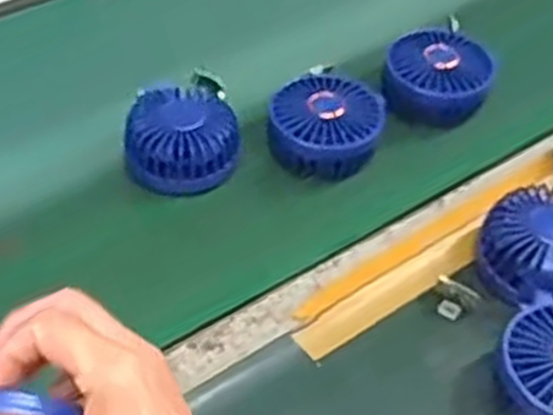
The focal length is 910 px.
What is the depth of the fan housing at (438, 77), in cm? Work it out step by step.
Edge pixels: (382, 76), (495, 76)
Real size: about 9.4 cm
Size in pixels = 495 - 382 = 113 px
Distance from the camera = focal length * real size / size in pixels = 910 * 9.4 / 113 = 75.7 cm
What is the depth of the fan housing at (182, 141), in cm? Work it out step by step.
Edge pixels: (123, 140), (240, 140)
Real size: about 9.2 cm
Size in pixels = 240 - 123 = 117 px
Distance from the camera = focal length * real size / size in pixels = 910 * 9.2 / 117 = 71.6 cm
